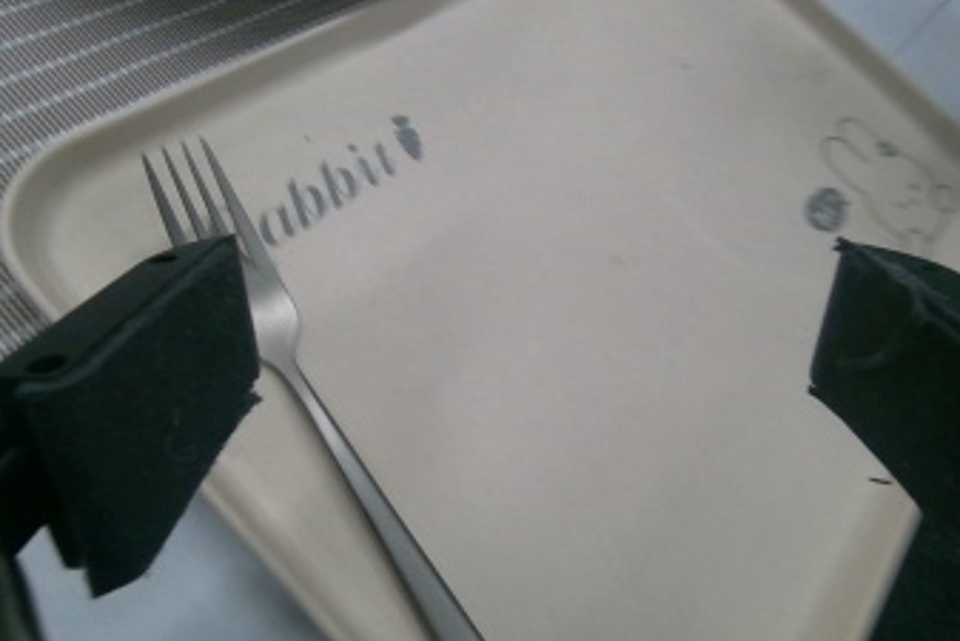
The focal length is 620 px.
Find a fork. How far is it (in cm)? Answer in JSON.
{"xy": [280, 303], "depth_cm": 18.6}
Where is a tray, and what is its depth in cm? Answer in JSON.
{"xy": [556, 169], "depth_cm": 24.1}
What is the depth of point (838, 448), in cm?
22.7
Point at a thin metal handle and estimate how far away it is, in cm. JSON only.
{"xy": [388, 525], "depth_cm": 16.8}
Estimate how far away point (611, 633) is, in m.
0.175
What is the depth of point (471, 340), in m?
0.200
